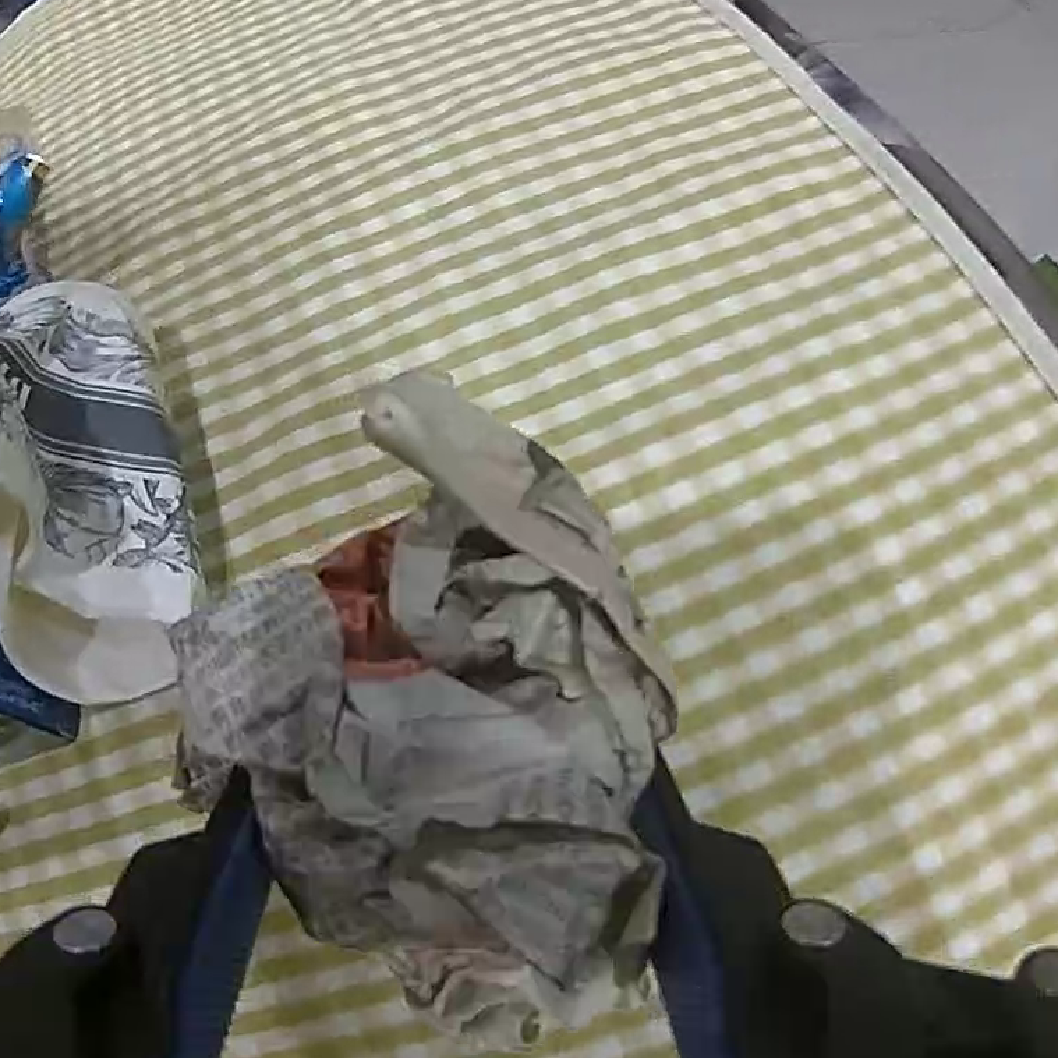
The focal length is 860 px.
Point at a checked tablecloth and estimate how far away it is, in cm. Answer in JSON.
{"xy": [736, 343], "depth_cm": 18.7}
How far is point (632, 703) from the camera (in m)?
0.098
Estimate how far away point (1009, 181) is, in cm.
102.4
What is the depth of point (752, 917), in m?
0.078
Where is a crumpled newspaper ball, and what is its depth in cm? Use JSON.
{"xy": [456, 675], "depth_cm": 9.7}
